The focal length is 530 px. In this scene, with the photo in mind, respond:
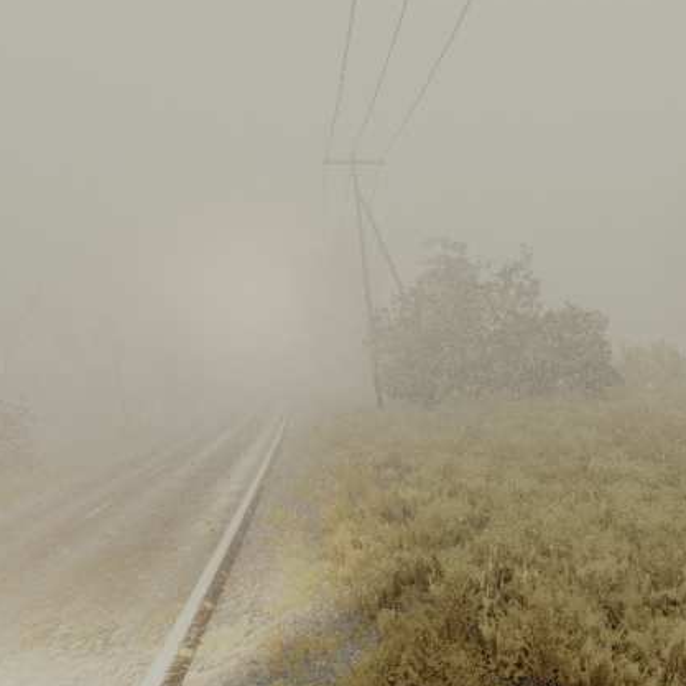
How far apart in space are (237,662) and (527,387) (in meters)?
16.0

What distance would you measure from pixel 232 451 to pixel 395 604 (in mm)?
14779

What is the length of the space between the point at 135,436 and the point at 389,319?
19.7 metres

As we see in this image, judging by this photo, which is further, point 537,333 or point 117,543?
point 537,333

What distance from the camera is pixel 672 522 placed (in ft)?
17.7

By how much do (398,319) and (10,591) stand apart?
16.6 metres

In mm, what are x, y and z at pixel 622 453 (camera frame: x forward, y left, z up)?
(9128, -5279, -2073)

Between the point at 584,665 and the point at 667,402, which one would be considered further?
the point at 667,402

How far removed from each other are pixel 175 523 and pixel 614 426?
9.76 metres

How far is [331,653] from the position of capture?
4876mm

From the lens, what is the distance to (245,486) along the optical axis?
43.1ft

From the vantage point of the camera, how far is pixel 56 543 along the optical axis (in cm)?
1046

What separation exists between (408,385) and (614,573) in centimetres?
1780

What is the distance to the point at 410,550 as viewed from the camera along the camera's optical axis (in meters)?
6.54

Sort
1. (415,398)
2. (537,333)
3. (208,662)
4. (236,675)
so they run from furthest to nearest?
(415,398), (537,333), (208,662), (236,675)

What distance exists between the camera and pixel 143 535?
9952 mm

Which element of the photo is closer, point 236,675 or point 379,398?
point 236,675

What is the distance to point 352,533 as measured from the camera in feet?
23.7

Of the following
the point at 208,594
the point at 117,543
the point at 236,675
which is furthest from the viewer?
the point at 117,543

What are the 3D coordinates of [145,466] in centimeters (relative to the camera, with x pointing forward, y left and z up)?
(1963, 696, -456)

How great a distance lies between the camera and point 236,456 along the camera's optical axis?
18270 mm
